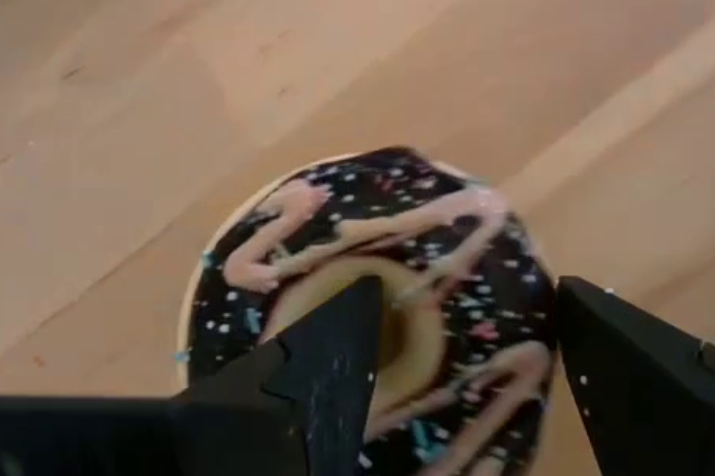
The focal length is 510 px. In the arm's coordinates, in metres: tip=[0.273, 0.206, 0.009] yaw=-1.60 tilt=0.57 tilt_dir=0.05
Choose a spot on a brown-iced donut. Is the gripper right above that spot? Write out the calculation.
Brown-iced donut: at (380, 213)
Where the gripper would land: (455, 300)
Error right in the image ~ -0.016 m
Error up in the image ~ 0.018 m
Image right, in the arm's axes = (cos(yaw), sin(yaw)) = (cos(-1.60), sin(-1.60)) = (-0.029, -1.000)
Image up, in the arm's axes = (-sin(yaw), cos(yaw)) = (1.000, -0.029)
Move = error right * image right + error up * image up = -0.016 * (-0.029, -1.000) + 0.018 * (1.000, -0.029) = (0.018, 0.015) m
Goal = tip + move = (0.273, 0.206) + (0.018, 0.015) = (0.291, 0.221) m
Length of the move = sqrt(0.018**2 + 0.015**2) = 0.023 m
Lined up (within 0.02 m)? 0.023 >= 0.02, so no
